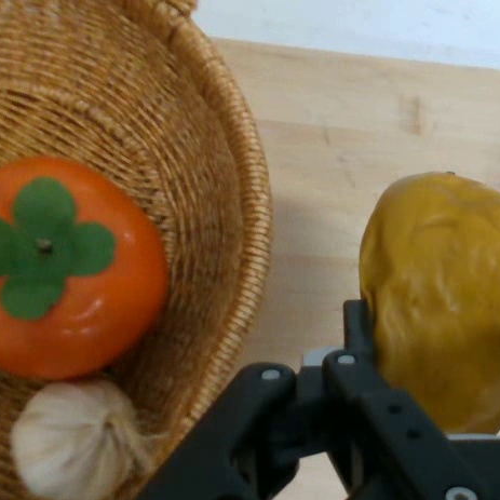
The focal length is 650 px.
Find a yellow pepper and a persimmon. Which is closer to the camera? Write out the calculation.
Yellow pepper: pixel (444, 251), depth ≈ 17.4 cm
Persimmon: pixel (80, 261), depth ≈ 26.2 cm
Depths: 17.4 < 26.2
Closer to the camera: yellow pepper
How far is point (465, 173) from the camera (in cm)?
38.0
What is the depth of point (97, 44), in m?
0.316
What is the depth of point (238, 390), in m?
0.135
